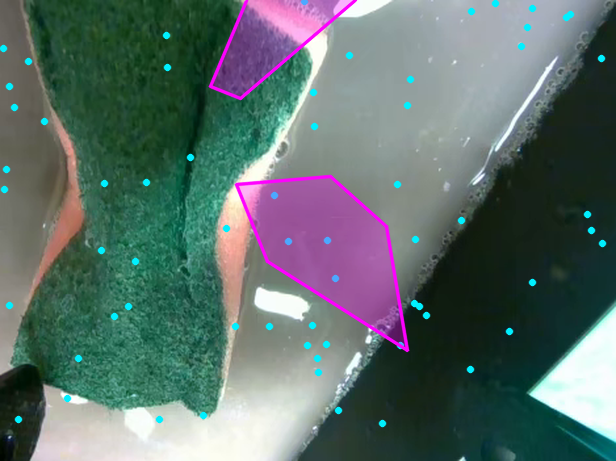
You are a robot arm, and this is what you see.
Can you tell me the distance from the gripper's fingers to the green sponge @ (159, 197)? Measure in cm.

About 4.7 centimetres

